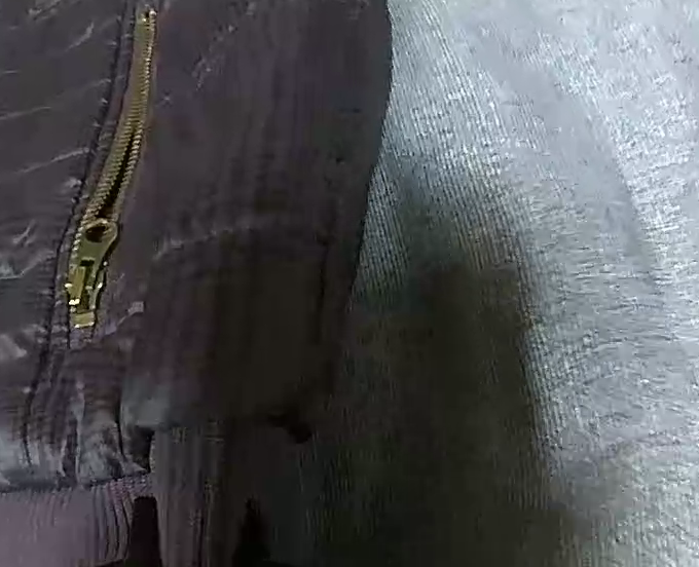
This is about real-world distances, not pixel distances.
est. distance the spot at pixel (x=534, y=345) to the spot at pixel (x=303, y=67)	9.1 cm
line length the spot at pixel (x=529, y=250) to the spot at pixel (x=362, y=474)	6.5 cm
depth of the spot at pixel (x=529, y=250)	14.8 cm
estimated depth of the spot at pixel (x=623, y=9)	16.9 cm
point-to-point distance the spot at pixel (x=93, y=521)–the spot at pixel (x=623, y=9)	20.8 cm
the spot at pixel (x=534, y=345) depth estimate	13.8 cm
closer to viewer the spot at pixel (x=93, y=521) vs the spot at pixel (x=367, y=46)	the spot at pixel (x=93, y=521)
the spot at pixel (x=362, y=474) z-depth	13.6 cm
